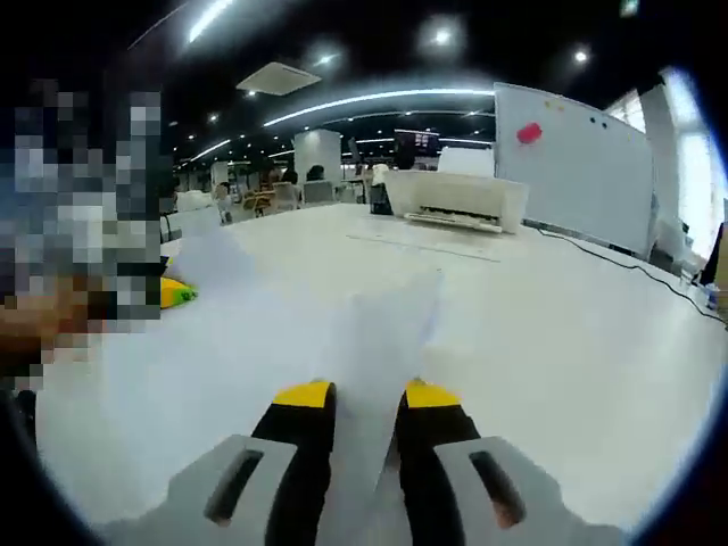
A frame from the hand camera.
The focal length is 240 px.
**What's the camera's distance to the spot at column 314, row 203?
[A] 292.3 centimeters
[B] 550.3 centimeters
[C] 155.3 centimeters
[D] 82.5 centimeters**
[A] 292.3 centimeters

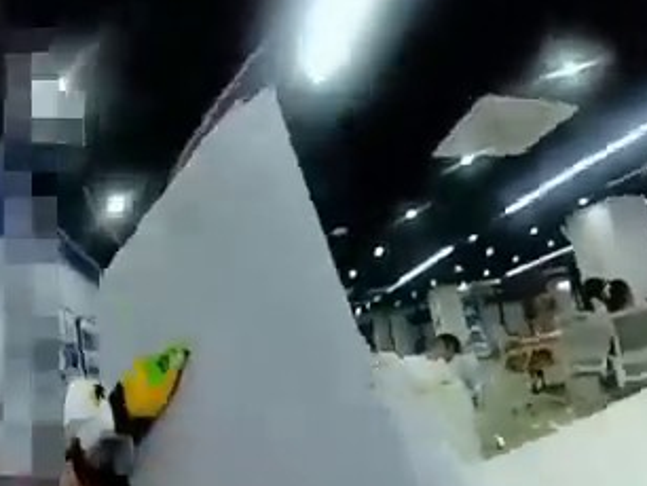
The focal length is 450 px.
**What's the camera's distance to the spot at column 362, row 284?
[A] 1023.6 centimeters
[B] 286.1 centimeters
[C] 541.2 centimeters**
[C] 541.2 centimeters

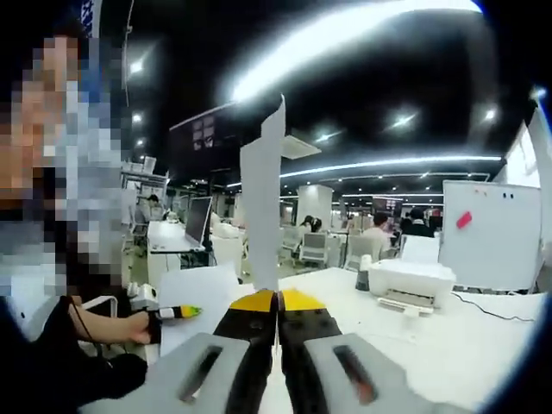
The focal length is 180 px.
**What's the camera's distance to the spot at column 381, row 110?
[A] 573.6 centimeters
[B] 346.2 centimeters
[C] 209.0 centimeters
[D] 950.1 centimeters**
[C] 209.0 centimeters

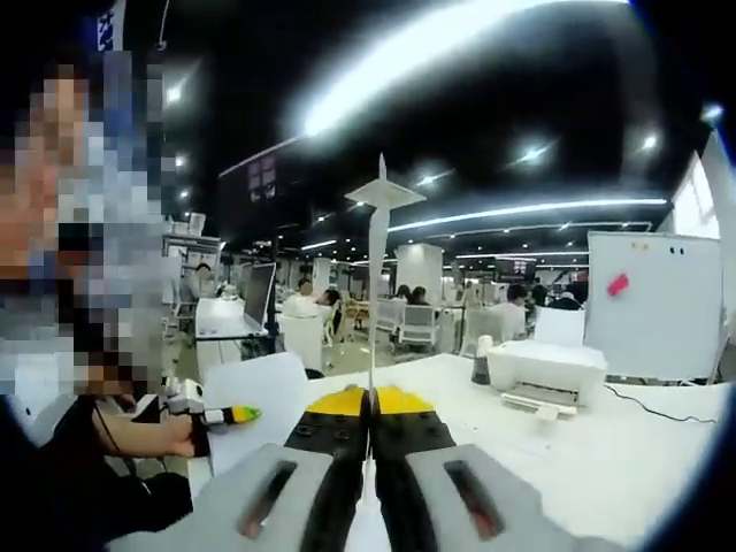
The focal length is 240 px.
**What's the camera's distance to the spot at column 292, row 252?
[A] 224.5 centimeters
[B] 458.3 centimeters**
[B] 458.3 centimeters

